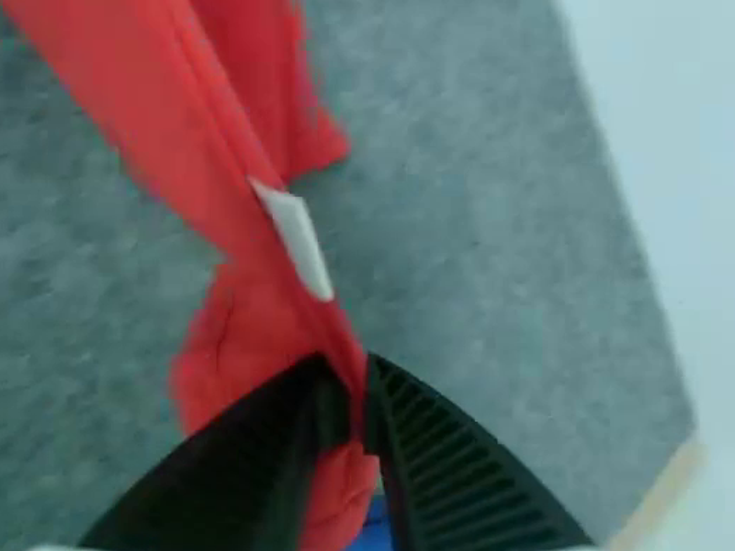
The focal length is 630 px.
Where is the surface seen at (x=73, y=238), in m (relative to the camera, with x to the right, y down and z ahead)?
(-0.126, -0.016, 0.280)

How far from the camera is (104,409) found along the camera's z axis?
0.975 ft

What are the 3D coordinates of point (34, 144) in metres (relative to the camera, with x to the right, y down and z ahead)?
(-0.137, -0.054, 0.268)

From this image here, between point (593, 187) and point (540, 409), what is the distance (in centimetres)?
17.0

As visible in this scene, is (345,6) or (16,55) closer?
(16,55)

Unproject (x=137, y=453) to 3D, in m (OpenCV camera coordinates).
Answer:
(-0.109, 0.084, 0.308)

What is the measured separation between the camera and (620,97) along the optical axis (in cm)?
43.7

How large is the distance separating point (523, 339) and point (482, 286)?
5.9cm

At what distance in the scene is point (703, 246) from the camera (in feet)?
1.547

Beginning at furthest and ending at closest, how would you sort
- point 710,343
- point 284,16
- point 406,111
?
point 710,343, point 406,111, point 284,16

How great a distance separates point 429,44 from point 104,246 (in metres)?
0.212

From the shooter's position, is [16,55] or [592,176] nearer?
[16,55]

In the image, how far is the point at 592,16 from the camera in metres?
0.413

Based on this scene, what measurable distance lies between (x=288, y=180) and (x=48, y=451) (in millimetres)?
165

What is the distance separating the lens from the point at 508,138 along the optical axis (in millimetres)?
411

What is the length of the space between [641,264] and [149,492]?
49.2 centimetres

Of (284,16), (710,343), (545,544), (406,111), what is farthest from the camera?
(710,343)

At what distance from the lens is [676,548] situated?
0.578m

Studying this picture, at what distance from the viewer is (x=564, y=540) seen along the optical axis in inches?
3.25

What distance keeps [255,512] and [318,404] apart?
0.034 m

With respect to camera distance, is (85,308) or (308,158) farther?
(308,158)

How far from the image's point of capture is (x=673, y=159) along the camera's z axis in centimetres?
44.2

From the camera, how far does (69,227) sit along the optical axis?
279 millimetres
